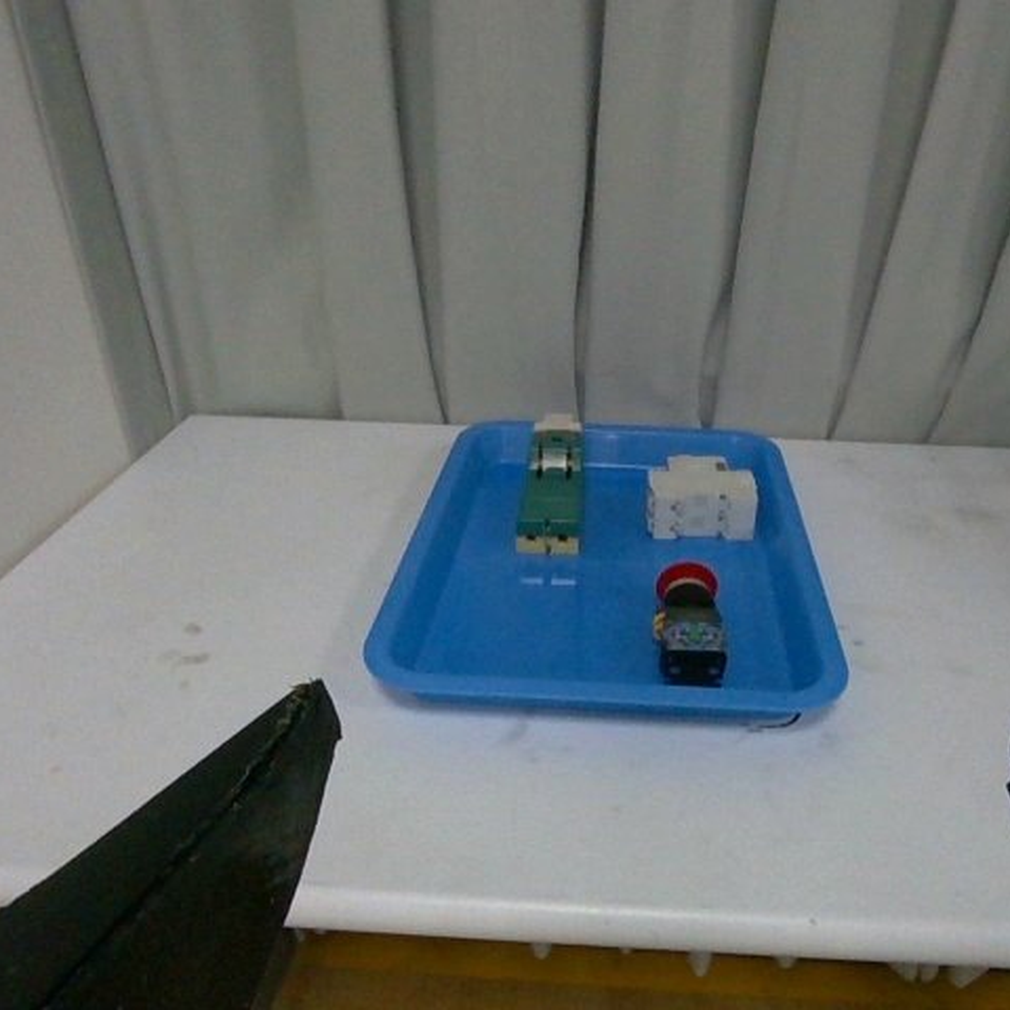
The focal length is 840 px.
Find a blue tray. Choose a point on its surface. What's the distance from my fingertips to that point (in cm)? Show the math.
Where the fingertips would meet: at (658, 694), depth ≈ 10.2 cm
Blue tray: at (485, 621), depth ≈ 52.8 cm
Forward = object depth - fingertip depth = 52.8 - 10.2 = 42.6 cm
Right of the fingertips ≈ -7.1 cm
Down from the fingertips ≈ 4.4 cm
Straight-line distance = sqrt(forward^2 + right^2 + down^2) = sqrt(42.6^2 + (-7.1)^2 + 4.4^2) = 43.4 cm
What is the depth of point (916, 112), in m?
0.598
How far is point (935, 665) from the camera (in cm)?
50.3
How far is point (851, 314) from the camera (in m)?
0.689
